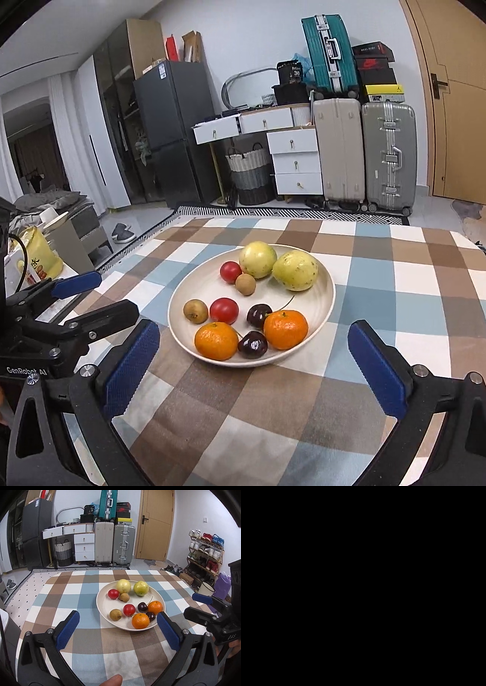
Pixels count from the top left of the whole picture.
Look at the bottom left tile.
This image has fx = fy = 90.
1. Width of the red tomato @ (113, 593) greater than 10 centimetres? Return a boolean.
false
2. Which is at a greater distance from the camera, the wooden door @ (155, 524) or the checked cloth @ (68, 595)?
In terms of distance to the camera, between the wooden door @ (155, 524) and the checked cloth @ (68, 595) the larger belongs to the wooden door.
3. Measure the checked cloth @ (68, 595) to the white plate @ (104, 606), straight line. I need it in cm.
The distance from the checked cloth @ (68, 595) to the white plate @ (104, 606) is 15.1 centimetres.
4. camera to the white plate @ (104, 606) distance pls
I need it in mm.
The z-distance from the camera to the white plate @ (104, 606) is 287 millimetres.
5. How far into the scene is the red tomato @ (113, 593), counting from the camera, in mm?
The estimated depth of the red tomato @ (113, 593) from the camera is 310 millimetres.
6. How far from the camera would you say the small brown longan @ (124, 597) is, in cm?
The small brown longan @ (124, 597) lies at roughly 30.4 centimetres from the camera.
